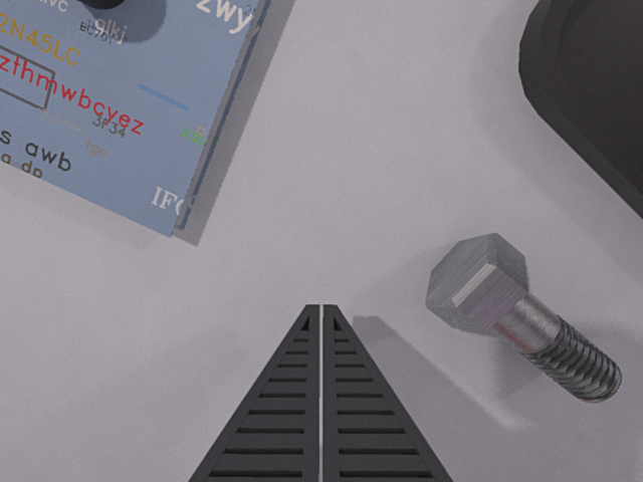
- Determine whether the gripper is lined up with the surface at 184,251 to a tolerance of 1.1 inches.
A) Yes B) No
- B
- How much further along its pointing direction must the tool tip go to reach the level of the surface at 184,251?
A) 2.2 inches B) 3.4 inches C) 1.4 inches D) 0.9 inches
- C
- What left-right and up-down translation of the end effector aligns it with the bolt, leaving depth alone?
A) right 2.8 inches, then down 0.1 inches B) left 2.8 inches, then down 0.1 inches
- A
- By how much should the gripper move forward to bring its tips level with the surface at 254,264?
A) 0.8 inches B) 1.3 inches
- B
- up or down, tool frame, gripper line to the surface at 98,192, how far
A) down 1.3 inches B) up 1.3 inches
- B
